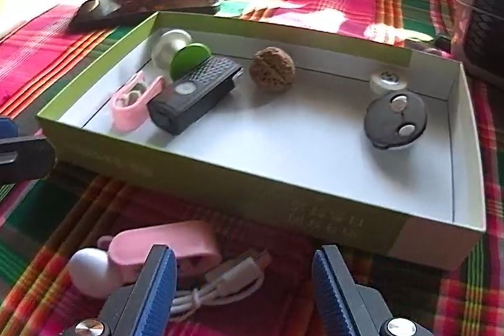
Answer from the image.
Is the walnut at [272, 68] small enough across to fit a 2.2 in opening?
Answer: yes
